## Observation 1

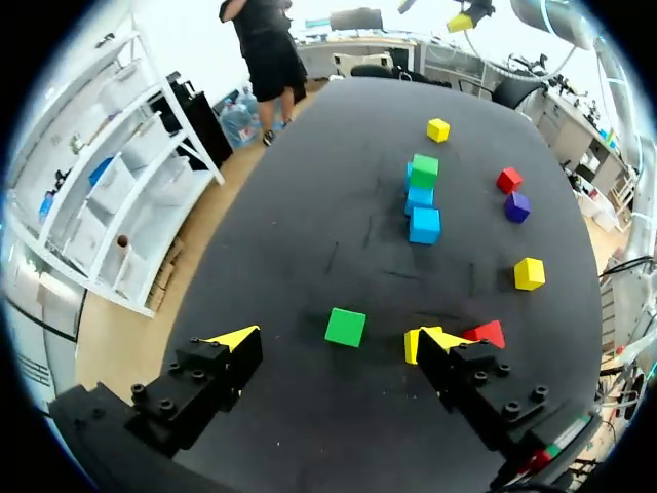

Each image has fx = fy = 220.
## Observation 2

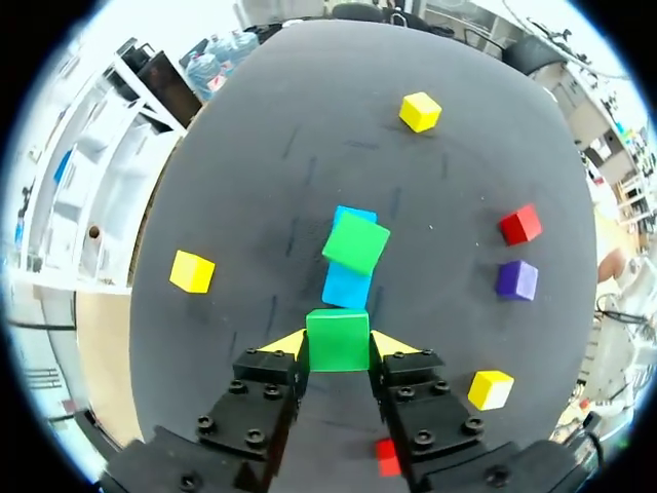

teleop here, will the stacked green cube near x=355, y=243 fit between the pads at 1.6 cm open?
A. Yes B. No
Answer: B
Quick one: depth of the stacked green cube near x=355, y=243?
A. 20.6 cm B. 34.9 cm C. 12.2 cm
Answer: C
